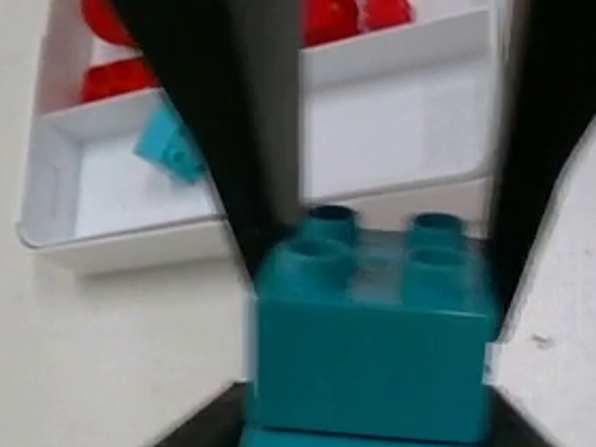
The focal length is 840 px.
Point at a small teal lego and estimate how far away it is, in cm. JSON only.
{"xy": [374, 321], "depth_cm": 10.8}
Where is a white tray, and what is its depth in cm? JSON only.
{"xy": [398, 101], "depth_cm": 42.1}
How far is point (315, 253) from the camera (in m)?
0.119
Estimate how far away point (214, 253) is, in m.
0.435
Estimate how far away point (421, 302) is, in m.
0.109
